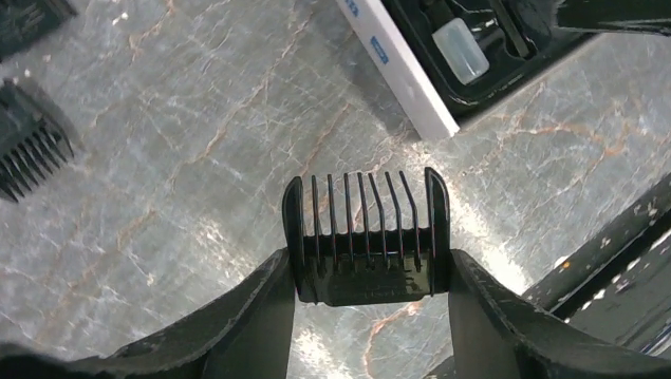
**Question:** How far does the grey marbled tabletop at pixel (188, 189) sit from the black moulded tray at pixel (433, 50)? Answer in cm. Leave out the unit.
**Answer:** 16.1

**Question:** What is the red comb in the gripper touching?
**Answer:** The held comb is black, not red.

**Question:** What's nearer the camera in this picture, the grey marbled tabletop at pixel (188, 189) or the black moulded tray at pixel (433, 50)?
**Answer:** black moulded tray

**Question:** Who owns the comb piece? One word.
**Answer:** Unknown

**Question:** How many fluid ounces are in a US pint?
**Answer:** There are 16 US fluid ounces in a US pint.

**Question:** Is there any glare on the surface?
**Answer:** Yes, bright reflections show on the shiny marbled surface.

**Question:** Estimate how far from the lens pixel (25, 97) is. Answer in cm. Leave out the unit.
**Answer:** 25.6

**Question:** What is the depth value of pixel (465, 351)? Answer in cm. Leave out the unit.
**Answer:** 10.5

